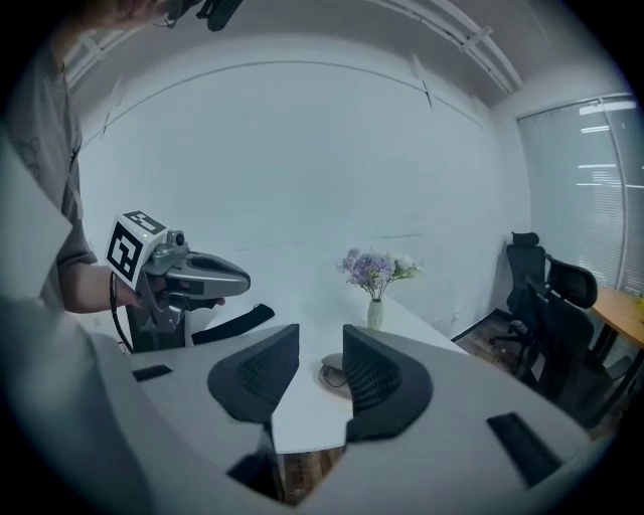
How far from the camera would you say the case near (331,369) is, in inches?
Approximately 13.2 in.

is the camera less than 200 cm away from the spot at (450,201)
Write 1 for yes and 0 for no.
1

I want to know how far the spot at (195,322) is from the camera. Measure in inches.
It's about 24.2 in away.

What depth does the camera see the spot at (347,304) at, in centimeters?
Somewhere near 72.1 cm.

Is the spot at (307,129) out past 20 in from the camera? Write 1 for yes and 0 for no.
1

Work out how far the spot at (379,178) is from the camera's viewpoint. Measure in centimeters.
Close to 71.5 cm.

